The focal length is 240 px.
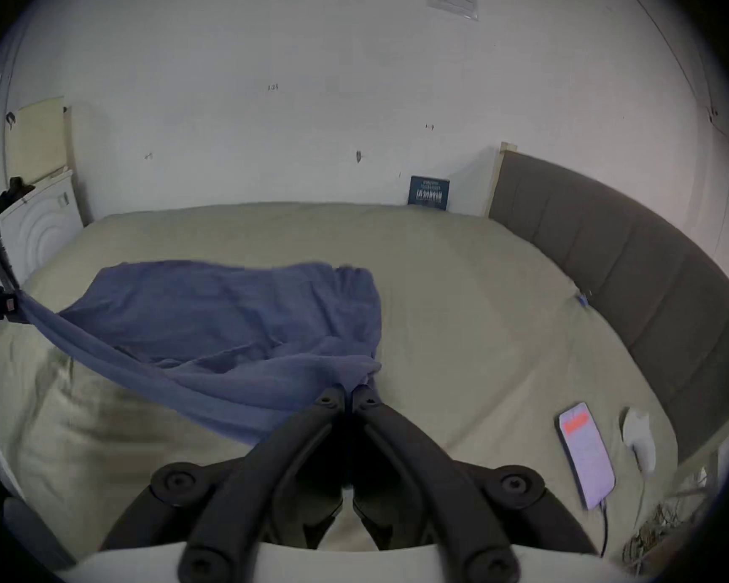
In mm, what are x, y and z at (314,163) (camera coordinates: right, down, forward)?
(-192, -496, 831)

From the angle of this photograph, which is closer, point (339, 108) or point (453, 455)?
point (453, 455)

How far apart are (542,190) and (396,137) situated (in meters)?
0.565

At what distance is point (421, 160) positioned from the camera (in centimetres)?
85.6

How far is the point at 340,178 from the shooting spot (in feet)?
2.885

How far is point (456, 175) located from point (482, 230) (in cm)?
33.1

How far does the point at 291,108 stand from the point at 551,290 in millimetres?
1003

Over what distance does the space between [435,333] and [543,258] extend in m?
0.482

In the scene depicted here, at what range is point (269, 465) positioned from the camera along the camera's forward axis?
0.052 metres

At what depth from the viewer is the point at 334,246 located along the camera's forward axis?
56.8 centimetres

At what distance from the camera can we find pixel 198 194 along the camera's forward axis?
32.68 inches

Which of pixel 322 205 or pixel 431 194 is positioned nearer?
pixel 322 205

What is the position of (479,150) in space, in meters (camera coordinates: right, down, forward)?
(0.499, -0.593, 0.832)

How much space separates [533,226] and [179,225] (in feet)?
3.913

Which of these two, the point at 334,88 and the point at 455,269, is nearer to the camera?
the point at 455,269

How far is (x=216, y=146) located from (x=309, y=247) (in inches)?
26.89

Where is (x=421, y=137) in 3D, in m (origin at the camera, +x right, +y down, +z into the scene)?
(0.233, -0.601, 0.800)

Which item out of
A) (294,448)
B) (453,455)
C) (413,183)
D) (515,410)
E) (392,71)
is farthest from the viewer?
(413,183)

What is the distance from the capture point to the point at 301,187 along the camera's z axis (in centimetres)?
88.4

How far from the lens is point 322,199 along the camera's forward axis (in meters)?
0.924

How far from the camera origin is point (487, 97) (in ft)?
2.250

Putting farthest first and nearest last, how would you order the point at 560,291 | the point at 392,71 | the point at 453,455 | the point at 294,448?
the point at 392,71, the point at 560,291, the point at 453,455, the point at 294,448

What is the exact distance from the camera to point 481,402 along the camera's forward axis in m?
0.269
